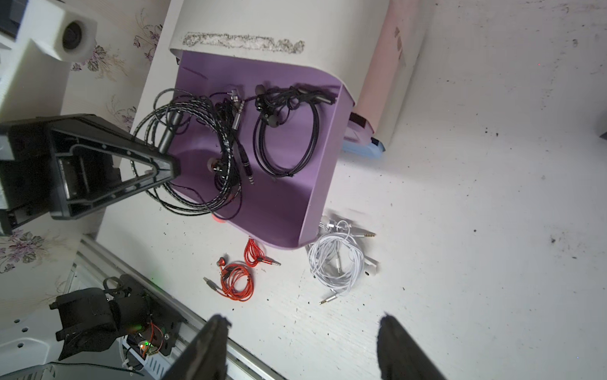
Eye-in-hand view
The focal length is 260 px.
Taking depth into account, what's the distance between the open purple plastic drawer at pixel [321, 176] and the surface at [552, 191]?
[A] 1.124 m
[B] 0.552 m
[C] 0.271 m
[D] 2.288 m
[C]
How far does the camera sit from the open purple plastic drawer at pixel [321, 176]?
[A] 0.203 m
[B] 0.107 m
[A]
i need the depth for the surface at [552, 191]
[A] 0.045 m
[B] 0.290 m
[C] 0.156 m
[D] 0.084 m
[B]
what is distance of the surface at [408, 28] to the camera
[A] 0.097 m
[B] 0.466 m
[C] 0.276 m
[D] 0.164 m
[C]
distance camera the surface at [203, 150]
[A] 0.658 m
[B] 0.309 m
[B]
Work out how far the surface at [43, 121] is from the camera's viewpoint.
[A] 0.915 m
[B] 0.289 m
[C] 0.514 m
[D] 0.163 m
[D]
